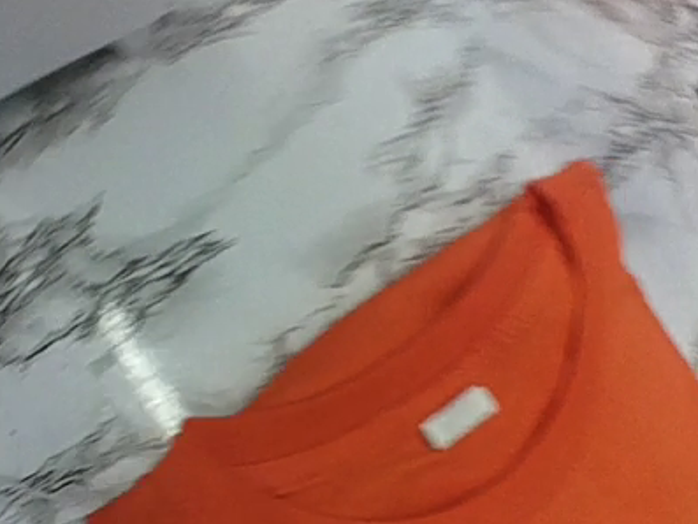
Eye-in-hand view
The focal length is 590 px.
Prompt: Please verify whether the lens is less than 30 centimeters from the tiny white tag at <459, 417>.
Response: yes

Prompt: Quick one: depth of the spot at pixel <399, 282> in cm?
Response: 23.2

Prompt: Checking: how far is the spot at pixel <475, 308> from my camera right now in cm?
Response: 22.3

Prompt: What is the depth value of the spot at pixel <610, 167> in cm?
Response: 31.8

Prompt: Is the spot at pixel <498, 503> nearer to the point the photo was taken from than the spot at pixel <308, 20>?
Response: yes

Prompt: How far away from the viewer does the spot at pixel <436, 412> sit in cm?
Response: 20.3

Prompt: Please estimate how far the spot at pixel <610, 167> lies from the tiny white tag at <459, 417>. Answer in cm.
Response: 19.4

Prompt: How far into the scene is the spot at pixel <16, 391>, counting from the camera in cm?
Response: 18.5

